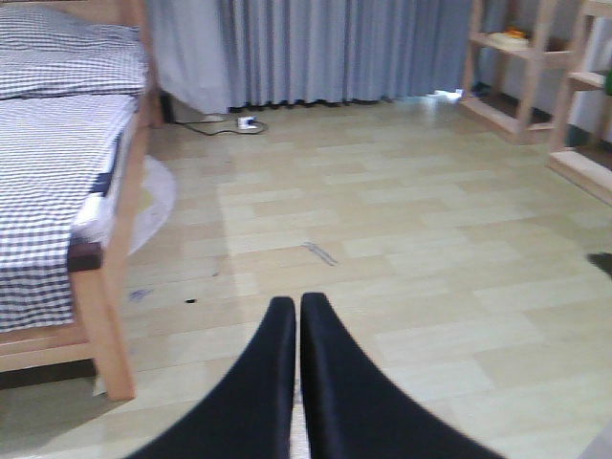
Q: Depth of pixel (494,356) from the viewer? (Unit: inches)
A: That's 53.0 inches.
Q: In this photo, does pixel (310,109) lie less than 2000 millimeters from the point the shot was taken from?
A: no
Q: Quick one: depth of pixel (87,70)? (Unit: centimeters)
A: I'd estimate 186.7 centimeters.
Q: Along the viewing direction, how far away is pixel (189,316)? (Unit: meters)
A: That's 1.463 meters.
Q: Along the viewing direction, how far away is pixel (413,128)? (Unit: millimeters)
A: About 2947 millimeters from the camera.
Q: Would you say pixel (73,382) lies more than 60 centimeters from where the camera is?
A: yes
